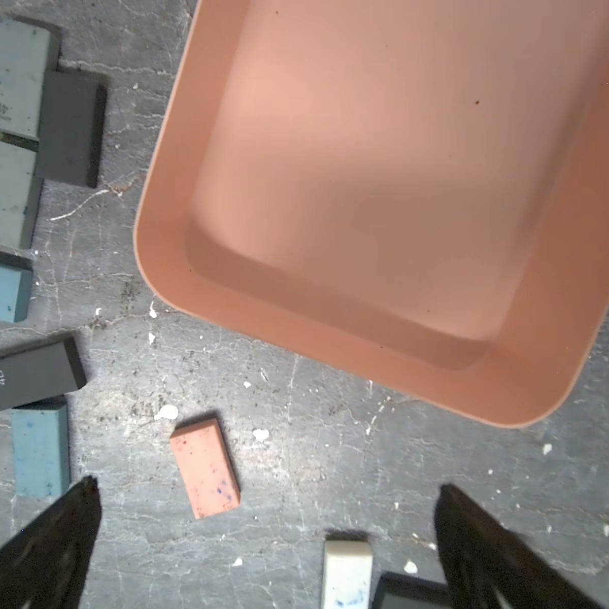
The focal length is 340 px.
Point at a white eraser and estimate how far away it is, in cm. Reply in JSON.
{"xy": [347, 563], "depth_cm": 18.5}
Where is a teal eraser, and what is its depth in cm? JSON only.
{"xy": [40, 421], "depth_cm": 17.4}
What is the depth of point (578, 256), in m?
0.152
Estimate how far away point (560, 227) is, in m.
0.164
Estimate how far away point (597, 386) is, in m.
0.184
